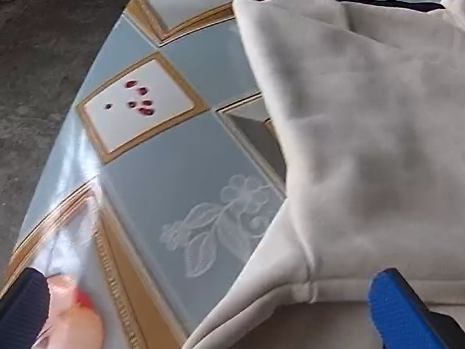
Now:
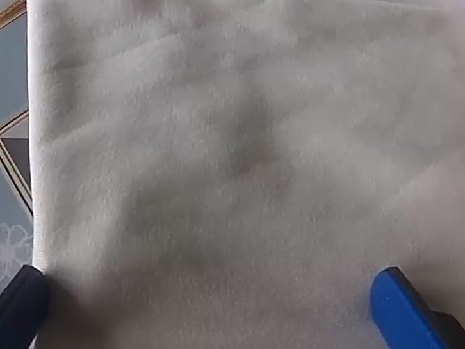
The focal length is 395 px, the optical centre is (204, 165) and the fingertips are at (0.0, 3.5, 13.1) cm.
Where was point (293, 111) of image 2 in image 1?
[429, 136]
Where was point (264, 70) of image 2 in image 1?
[411, 107]
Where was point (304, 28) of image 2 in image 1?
[432, 84]
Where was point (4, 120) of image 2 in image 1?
[228, 100]
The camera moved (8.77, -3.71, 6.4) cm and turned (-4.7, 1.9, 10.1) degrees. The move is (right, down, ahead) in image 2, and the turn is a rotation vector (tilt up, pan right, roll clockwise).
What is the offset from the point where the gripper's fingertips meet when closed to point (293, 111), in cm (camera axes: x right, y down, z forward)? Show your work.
In image 1: (429, 136)
Lens distortion: too large to triangulate
Estimated depth: about 14.0 cm
Right of the camera = (x - centre x) * depth / focal length = (293 - 204) * 14.0 / 395 = 3.2 cm
Down from the camera = (y - centre y) * depth / focal length = (111 - 165) * 14.0 / 395 = -1.9 cm
Offset = (right, down, depth) - fingertips = (3.2, -1.9, 14.0) - (0.0, 3.5, 13.1) = (3.2, -5.4, 0.9) cm
Would closing now pinch that exact spot? no
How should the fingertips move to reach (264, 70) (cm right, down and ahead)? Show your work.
In image 1: (411, 107)
Lens distortion: too large to triangulate
Estimated depth: about 15.1 cm
Right of the camera = (x - centre x) * depth / focal length = (264 - 204) * 15.1 / 395 = 2.3 cm
Down from the camera = (y - centre y) * depth / focal length = (70 - 165) * 15.1 / 395 = -3.6 cm
Offset = (right, down, depth) - fingertips = (2.3, -3.6, 15.1) - (0.0, 3.5, 13.1) = (2.3, -7.1, 2.0) cm
Would closing now pinch that exact spot? no
